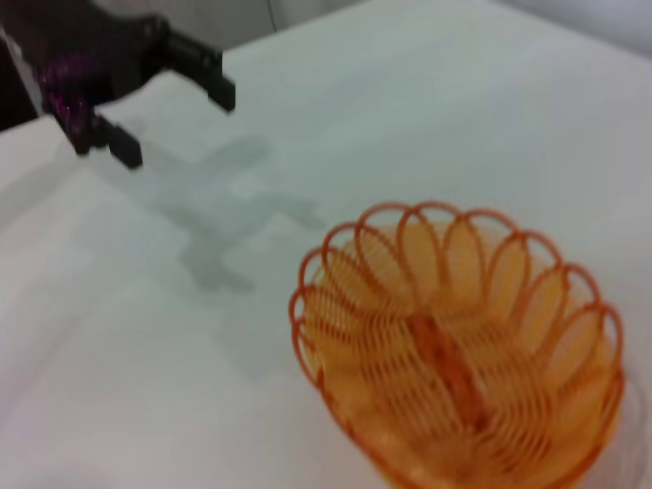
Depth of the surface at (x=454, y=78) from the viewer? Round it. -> 59 centimetres
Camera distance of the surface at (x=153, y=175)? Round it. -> 56 centimetres
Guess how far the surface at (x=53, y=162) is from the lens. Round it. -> 62 centimetres
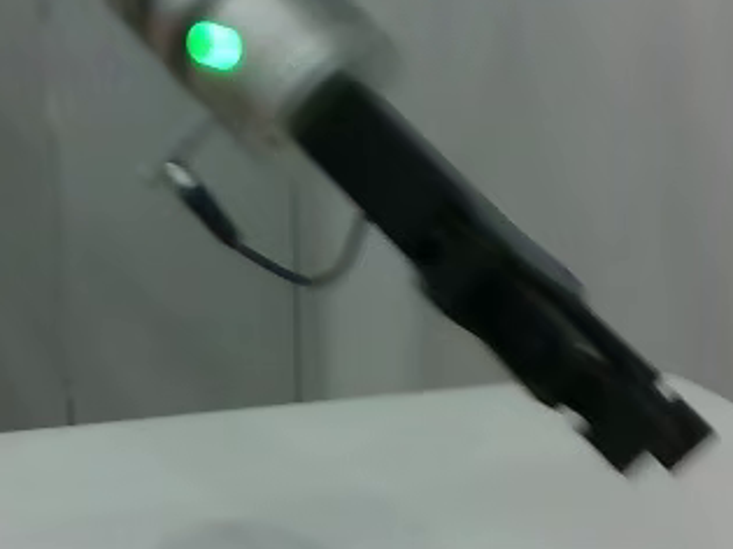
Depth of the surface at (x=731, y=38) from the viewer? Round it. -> 111 centimetres
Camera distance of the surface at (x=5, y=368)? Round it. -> 192 centimetres
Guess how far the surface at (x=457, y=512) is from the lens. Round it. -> 70 centimetres
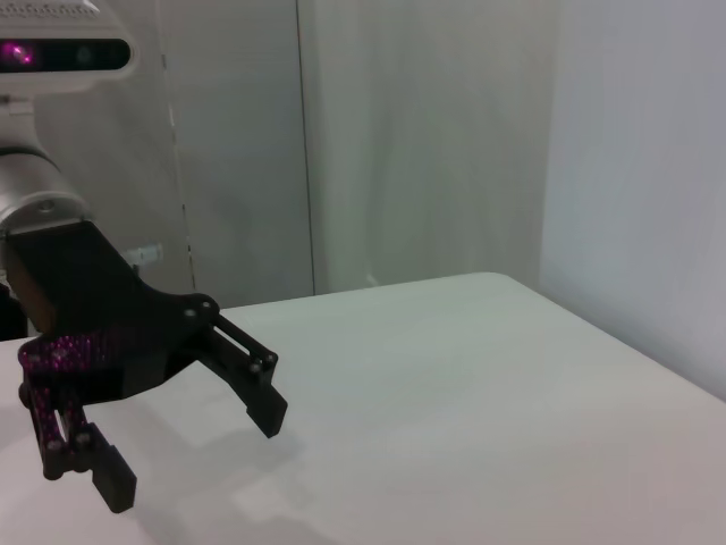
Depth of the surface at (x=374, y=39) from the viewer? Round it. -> 134 centimetres
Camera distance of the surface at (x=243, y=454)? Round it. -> 48 centimetres
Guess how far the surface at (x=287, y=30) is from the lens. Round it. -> 168 centimetres
